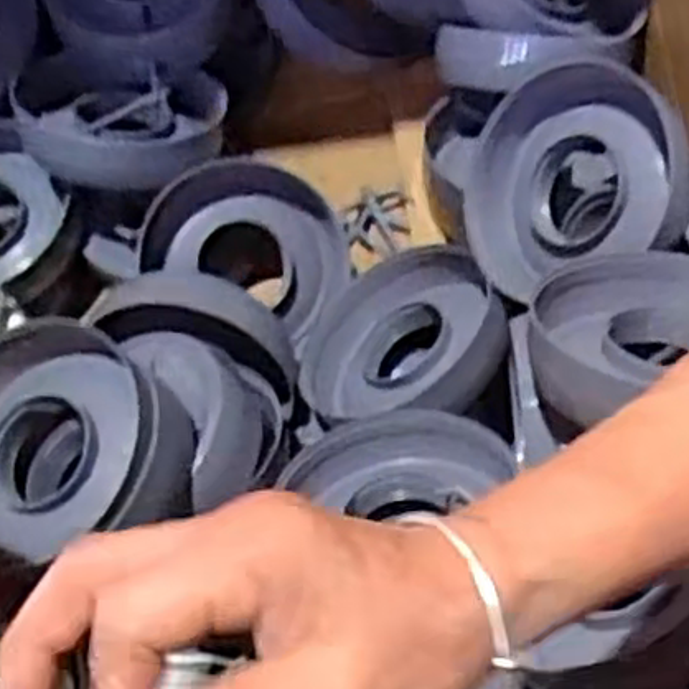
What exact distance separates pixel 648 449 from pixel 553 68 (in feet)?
1.509

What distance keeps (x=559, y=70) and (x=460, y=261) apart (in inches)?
6.22

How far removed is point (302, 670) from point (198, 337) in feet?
1.616

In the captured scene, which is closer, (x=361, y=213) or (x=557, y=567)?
(x=557, y=567)

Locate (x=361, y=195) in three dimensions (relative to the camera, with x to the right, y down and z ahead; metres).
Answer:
(0.017, -0.119, 0.894)

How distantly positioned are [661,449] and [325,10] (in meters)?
0.662

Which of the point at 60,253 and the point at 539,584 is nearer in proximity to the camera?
the point at 539,584

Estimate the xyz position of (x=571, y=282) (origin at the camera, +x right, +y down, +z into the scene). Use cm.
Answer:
(13.7, -3.6, 64.6)

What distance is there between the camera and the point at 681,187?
0.678 meters

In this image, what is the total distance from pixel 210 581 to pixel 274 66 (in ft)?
2.323

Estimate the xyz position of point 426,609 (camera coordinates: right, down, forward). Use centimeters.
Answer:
(2.1, 6.8, 26.9)

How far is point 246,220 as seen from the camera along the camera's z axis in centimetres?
82.3

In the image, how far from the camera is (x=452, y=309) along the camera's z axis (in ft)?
2.670

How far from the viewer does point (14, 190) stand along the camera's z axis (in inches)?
34.65

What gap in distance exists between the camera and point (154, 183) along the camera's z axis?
0.804 metres

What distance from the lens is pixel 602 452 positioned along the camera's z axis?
316 millimetres

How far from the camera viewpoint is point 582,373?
0.549 meters

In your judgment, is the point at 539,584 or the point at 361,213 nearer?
the point at 539,584

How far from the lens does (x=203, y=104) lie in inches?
36.30

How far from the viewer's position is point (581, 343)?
63.9 cm

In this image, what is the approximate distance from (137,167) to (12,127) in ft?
0.419
